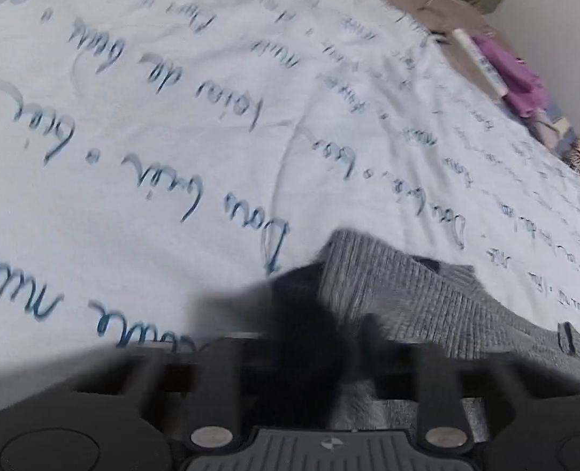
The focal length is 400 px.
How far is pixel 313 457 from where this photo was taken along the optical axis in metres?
0.058

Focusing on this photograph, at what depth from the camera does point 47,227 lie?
11.5 cm

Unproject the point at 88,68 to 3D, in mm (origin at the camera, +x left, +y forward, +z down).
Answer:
(95, 156, -76)

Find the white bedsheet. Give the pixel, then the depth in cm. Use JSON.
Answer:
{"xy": [121, 110], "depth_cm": 15.8}

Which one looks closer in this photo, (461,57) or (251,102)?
(251,102)

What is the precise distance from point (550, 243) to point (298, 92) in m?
0.317

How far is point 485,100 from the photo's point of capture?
450 millimetres

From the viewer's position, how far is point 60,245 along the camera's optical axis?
11.6cm

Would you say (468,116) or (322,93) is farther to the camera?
(468,116)

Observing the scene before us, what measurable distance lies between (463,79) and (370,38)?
0.605 feet

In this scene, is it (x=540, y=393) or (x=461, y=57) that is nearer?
(x=540, y=393)

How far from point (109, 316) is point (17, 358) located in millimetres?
34

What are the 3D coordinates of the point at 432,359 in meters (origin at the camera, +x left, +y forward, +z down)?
(-0.033, 0.086, 0.029)

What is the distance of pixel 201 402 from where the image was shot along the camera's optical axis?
0.233 feet

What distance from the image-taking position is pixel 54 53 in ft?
0.483

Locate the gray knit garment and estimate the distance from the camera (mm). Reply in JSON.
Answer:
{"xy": [442, 303], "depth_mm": 180}

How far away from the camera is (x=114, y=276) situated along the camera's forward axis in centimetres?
12.3

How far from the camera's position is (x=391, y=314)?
0.536ft

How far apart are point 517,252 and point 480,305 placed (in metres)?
0.149
